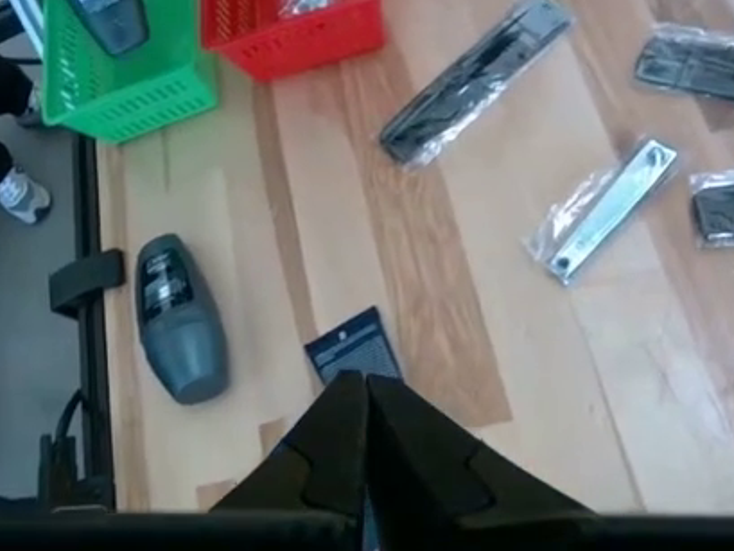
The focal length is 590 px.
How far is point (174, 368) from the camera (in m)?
0.308
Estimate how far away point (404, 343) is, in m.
0.312
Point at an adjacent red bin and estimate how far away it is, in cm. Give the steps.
Position in the image: (279, 47)
Opposite edges: (201, 24), (383, 24)
Size in pixels = 383 - 201 = 182 px
True size ≈ 11.1 cm
Depth = focal length · true size / size in pixels = 590 · 11.1 / 182 = 36.0 cm
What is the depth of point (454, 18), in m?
0.359
